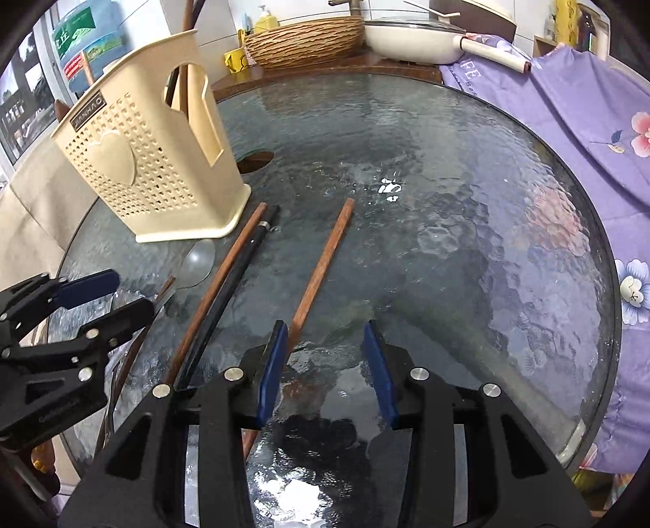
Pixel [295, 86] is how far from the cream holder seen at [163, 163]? 0.42 m
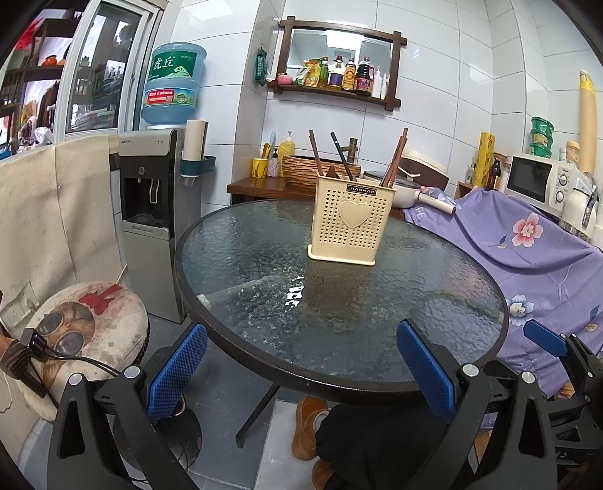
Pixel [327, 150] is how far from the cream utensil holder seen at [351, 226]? 1.05 m
